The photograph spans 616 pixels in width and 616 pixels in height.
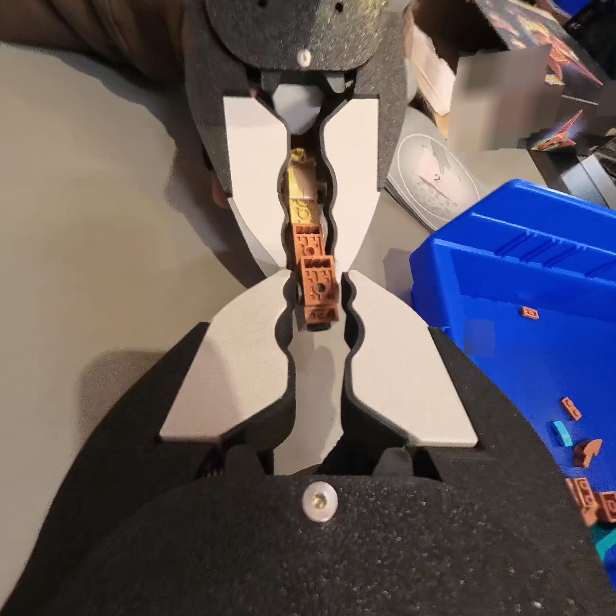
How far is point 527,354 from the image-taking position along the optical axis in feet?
0.799

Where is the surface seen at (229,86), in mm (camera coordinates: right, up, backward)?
(-32, 92, -121)

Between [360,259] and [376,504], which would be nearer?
[376,504]

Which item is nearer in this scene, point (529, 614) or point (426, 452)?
point (529, 614)

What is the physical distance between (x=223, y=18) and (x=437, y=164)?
264 mm

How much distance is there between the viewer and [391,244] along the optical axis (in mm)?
249

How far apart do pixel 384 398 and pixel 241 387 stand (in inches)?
1.38

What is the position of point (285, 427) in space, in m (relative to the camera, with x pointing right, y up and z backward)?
(-0.005, -0.030, -0.077)

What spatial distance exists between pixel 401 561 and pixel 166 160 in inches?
9.78

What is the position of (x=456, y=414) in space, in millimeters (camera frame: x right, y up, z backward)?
(35, -25, -69)

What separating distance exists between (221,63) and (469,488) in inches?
6.32

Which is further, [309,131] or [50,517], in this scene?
[309,131]

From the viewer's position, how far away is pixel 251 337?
90mm

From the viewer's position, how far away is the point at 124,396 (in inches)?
2.89

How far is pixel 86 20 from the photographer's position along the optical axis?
189 mm

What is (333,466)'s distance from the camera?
0.547ft

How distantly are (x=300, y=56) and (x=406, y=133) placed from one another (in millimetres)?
227

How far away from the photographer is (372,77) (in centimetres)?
12.7

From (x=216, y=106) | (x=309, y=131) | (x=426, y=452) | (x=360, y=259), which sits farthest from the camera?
(x=360, y=259)

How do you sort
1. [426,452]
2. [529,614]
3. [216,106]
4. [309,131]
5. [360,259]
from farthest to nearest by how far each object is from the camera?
[360,259] > [309,131] > [216,106] > [426,452] > [529,614]

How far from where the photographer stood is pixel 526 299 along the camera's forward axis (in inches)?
10.02

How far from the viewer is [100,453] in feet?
0.206

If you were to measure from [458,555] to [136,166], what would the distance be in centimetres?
24.9
